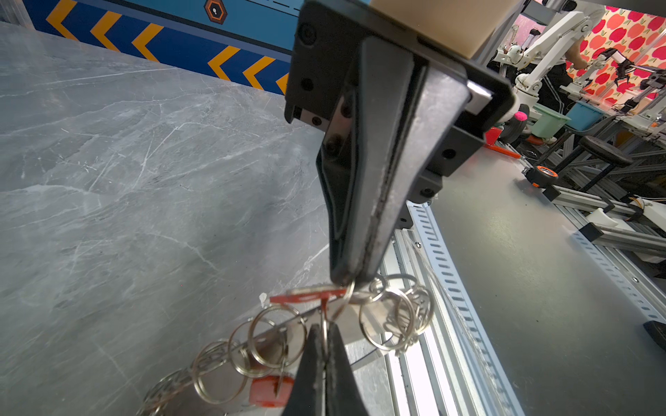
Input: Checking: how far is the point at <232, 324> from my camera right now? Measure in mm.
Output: Its depth is about 209 millimetres.
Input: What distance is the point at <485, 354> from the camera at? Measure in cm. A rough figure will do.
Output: 25 centimetres from the camera.
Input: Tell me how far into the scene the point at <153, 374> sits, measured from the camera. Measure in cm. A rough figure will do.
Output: 17 centimetres or so.
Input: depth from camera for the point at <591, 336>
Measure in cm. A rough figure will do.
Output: 31 centimetres or so.
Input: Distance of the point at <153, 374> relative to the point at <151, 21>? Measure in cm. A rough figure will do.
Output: Best guess: 65 centimetres.
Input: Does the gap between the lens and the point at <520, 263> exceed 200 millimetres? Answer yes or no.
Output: Yes
